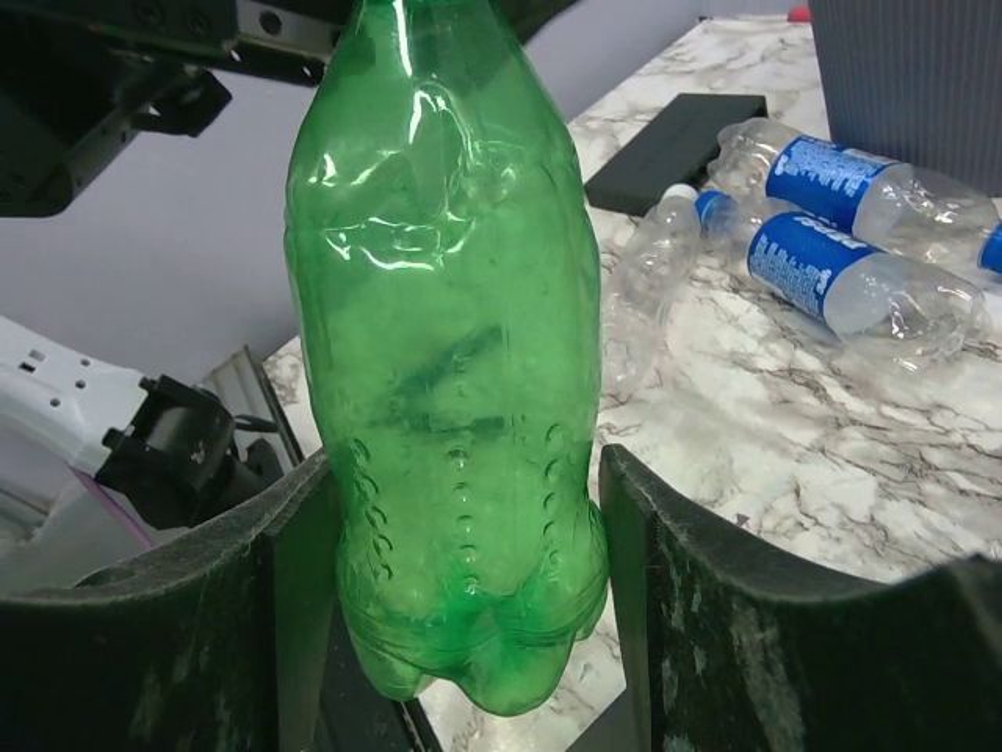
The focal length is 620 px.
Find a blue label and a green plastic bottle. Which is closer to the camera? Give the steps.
Blue label: pixel (822, 176), depth: about 42.0 cm
Green plastic bottle: pixel (443, 254), depth: about 9.8 cm
Comparison: 9.8 < 42.0
Answer: green plastic bottle
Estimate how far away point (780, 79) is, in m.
0.62
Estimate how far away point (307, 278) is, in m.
0.10
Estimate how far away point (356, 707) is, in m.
0.37
